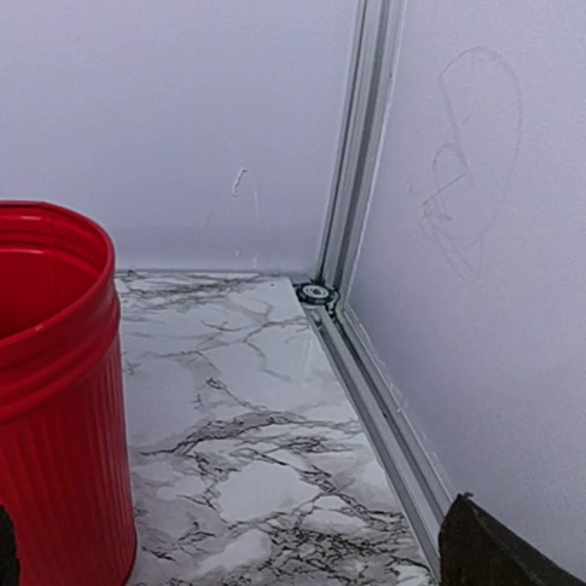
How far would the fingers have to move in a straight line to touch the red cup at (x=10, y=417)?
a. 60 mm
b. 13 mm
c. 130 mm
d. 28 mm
a
